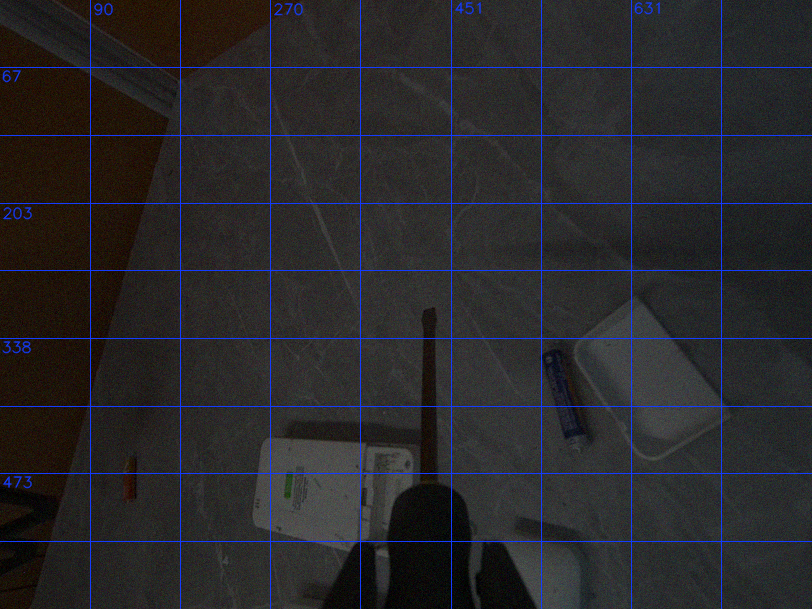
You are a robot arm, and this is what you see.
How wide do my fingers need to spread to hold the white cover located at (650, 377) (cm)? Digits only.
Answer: 3.9
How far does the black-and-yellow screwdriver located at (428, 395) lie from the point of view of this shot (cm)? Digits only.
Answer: 14.4
